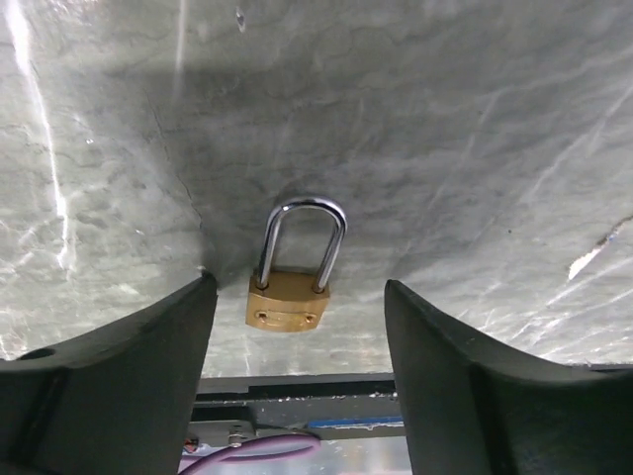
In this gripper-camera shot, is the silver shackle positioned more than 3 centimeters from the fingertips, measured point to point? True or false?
True.
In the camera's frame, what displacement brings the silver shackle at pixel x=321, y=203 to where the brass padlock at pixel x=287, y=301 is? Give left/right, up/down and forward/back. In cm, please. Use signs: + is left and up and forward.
+1.2, -3.4, +2.4
